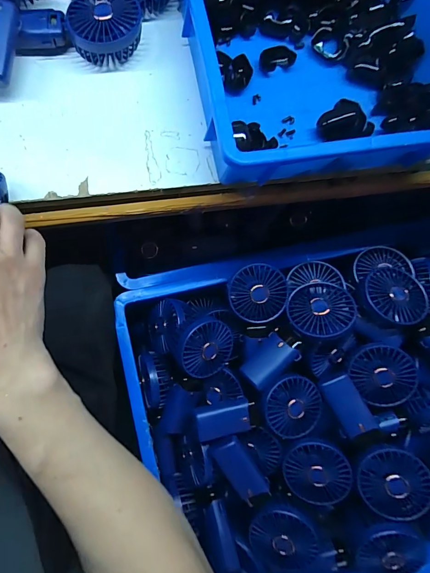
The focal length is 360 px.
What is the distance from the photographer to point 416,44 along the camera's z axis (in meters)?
0.456

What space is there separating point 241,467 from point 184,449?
96 mm

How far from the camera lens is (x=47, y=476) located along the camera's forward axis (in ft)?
0.759

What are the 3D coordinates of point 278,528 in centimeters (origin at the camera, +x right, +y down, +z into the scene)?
(6.9, 31.6, 53.4)

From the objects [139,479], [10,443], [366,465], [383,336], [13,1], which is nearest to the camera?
[10,443]

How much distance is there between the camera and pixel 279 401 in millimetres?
557

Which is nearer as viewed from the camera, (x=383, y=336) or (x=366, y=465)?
(x=366, y=465)

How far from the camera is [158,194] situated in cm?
40.4

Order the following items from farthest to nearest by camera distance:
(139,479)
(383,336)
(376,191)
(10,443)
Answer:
(383,336), (376,191), (139,479), (10,443)

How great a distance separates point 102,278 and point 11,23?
1.069 ft

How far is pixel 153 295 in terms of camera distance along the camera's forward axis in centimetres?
56.3

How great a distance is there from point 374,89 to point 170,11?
0.918 ft

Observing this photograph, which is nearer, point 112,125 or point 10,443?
point 10,443

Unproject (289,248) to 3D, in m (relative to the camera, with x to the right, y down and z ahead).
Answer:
(0.107, -0.069, 0.636)

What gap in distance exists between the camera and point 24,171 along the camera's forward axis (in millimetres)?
358

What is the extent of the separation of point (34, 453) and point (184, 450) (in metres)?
0.379

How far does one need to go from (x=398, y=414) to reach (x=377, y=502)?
0.388ft

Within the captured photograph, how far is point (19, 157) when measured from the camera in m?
0.360

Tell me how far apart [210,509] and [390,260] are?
47.7 cm

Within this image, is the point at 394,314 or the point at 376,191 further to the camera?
the point at 394,314

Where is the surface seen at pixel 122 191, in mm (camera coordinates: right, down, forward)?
(-111, -109, 383)

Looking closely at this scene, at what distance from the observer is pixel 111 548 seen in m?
0.238

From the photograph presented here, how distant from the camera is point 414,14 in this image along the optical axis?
46.6 cm
